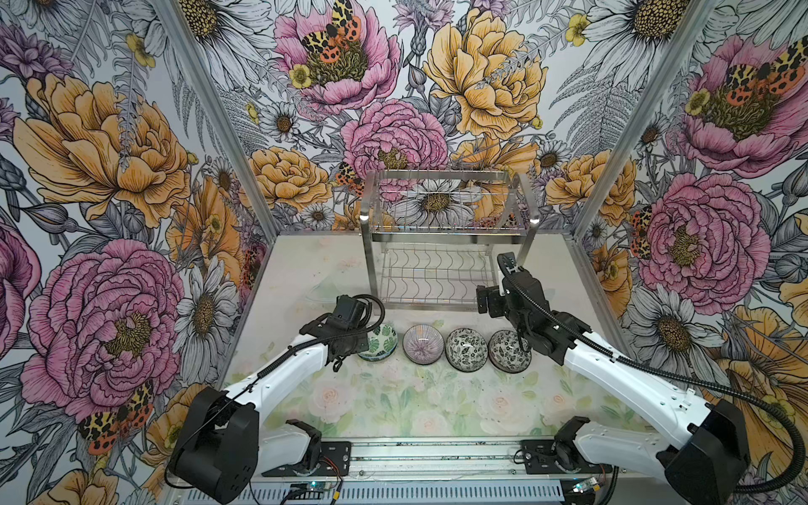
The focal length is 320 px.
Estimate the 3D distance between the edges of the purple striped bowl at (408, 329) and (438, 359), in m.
0.117
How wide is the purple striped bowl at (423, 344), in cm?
11.3
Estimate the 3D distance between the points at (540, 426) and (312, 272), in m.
0.823
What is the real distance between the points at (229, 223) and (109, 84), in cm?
44.3
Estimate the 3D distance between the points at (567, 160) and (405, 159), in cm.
53.1
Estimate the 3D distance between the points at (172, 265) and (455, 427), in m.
0.783
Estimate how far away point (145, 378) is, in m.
0.670
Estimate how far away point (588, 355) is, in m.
0.509
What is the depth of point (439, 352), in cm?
86.6
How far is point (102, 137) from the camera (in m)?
0.576
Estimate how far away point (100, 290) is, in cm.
57.3
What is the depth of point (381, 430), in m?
0.795
